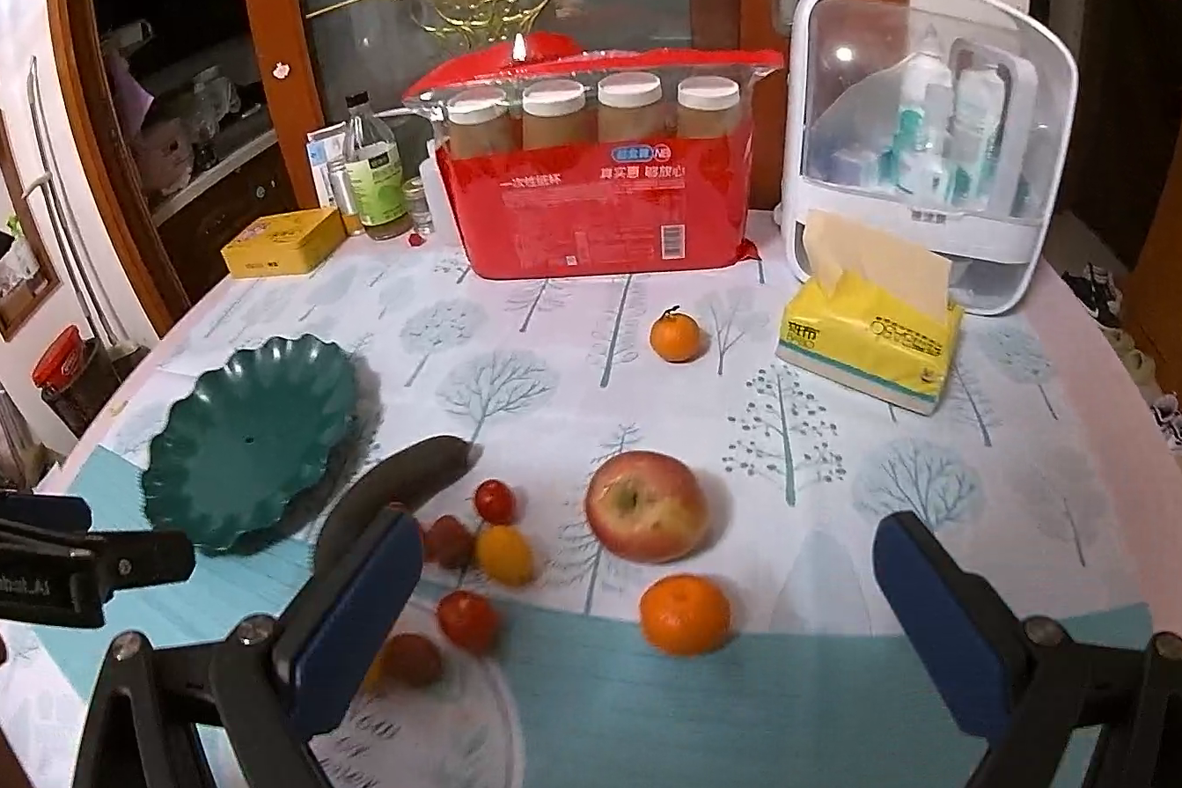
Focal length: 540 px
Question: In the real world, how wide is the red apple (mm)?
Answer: ~66 mm

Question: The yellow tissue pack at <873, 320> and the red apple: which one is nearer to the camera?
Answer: the red apple

